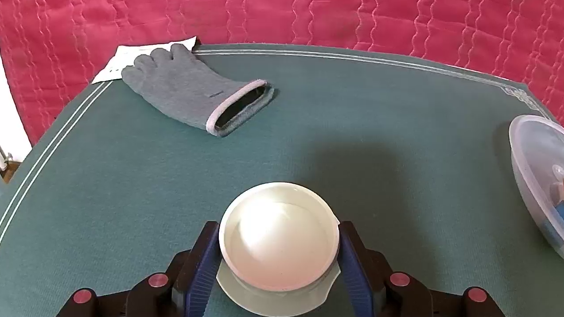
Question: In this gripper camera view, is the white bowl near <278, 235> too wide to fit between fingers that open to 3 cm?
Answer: Yes

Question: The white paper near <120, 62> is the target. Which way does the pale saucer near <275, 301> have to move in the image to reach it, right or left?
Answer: left

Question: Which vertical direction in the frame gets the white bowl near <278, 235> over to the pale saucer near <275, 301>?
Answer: down

